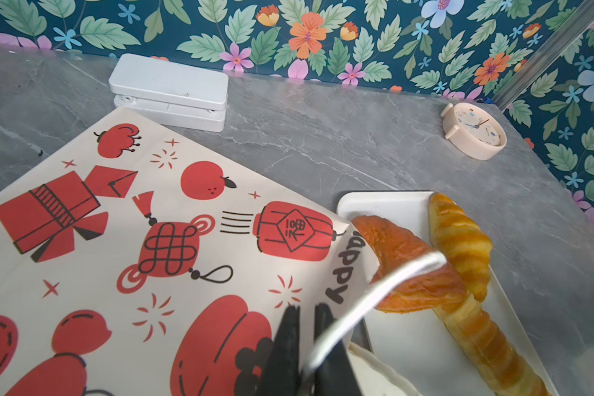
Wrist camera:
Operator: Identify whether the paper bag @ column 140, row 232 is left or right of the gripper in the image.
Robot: left
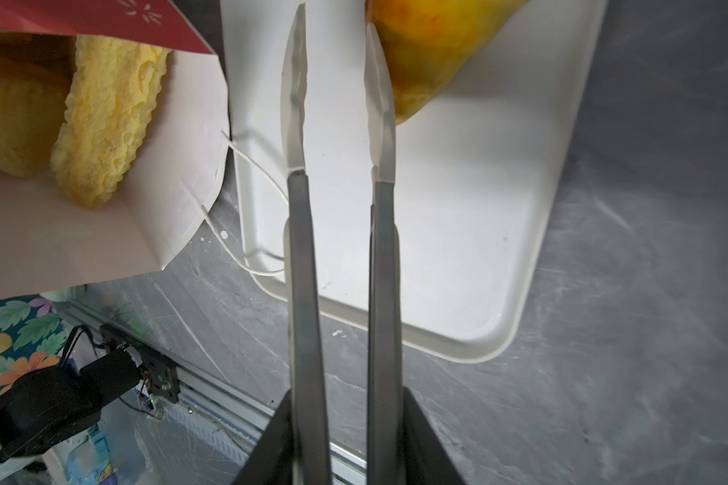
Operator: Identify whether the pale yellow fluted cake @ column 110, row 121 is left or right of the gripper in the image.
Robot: left
